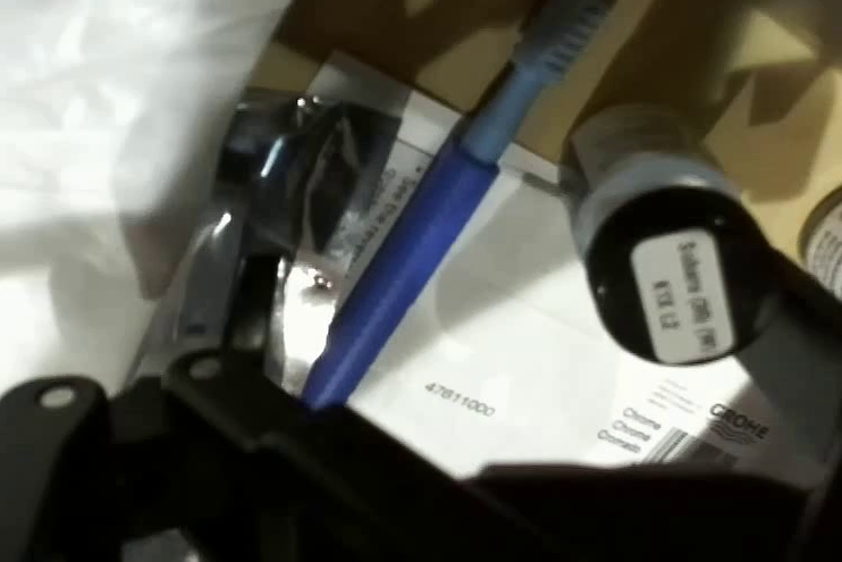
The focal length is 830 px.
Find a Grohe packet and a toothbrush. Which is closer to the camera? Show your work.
Grohe packet: at (523, 329), depth ≈ 20.1 cm
Toothbrush: at (411, 259), depth ≈ 17.3 cm
Depths: 17.3 < 20.1
Closer to the camera: toothbrush
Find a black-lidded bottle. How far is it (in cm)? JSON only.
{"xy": [656, 225], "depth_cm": 14.2}
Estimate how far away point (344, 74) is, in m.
0.158
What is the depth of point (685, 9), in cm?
16.8
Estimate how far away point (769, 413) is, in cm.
22.4
